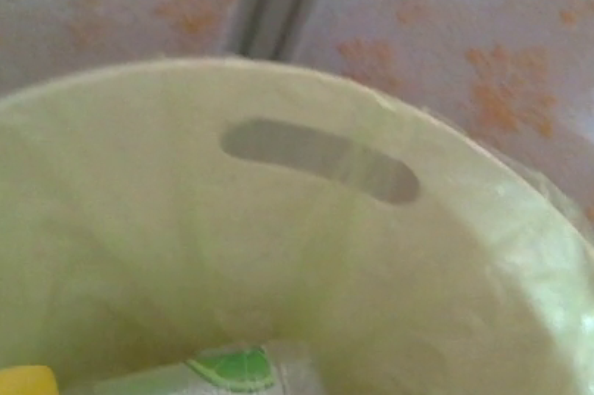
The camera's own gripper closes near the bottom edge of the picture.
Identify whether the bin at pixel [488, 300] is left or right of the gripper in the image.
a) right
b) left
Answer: a)
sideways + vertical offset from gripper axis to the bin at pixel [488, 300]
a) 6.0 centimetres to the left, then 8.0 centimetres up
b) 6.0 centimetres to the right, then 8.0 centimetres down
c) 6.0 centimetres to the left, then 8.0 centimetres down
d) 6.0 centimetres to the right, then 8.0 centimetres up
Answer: b)
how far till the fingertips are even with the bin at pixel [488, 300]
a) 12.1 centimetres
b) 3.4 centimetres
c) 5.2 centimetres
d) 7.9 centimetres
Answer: a)
